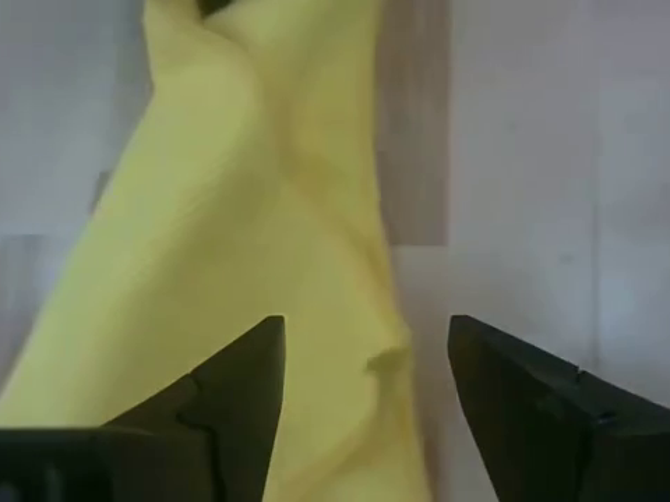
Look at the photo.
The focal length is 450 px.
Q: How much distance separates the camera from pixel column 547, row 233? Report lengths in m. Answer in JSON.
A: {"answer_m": 0.138}
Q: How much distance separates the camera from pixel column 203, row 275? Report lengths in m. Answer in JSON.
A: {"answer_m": 0.138}
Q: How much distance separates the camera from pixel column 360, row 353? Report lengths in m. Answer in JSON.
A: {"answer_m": 0.135}
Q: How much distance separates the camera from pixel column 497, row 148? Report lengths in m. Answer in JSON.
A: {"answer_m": 0.145}
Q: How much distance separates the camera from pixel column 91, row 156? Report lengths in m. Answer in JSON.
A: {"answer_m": 0.178}
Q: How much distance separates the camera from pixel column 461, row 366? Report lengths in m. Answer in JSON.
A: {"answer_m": 0.098}
